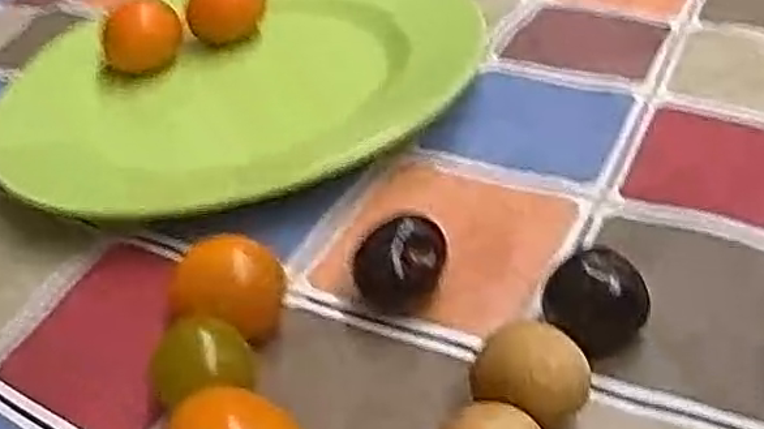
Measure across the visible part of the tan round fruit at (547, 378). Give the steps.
Physical size ~ 2.7 cm
Endpoints: (482, 347), (587, 397)
Size in the image = sqrt((587 - 482)**2 + (397 - 347)**2) = 116 px
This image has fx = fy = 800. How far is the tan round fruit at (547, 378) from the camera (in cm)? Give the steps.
Depth = focal length * physical size / size in the image = 800 * 2.7 / 116 = 18.6 cm
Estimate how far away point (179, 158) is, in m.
0.295
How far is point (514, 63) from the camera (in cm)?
34.0
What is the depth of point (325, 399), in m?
0.208
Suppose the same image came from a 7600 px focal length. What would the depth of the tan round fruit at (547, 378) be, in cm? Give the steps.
Depth = focal length * physical size / size in the image = 7600 * 2.7 / 116 = 176.9 cm
